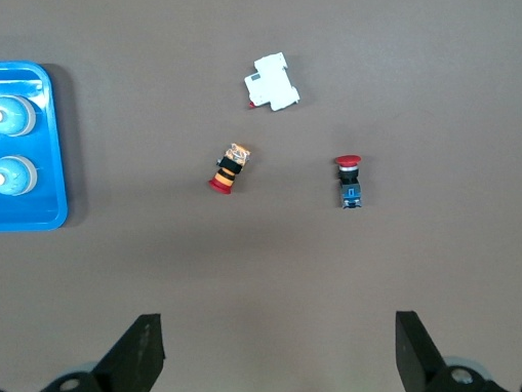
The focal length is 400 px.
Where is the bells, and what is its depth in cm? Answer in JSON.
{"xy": [8, 116], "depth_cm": 59.5}
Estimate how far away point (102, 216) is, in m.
0.659
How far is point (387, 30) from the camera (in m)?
0.601
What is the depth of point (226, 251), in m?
0.666
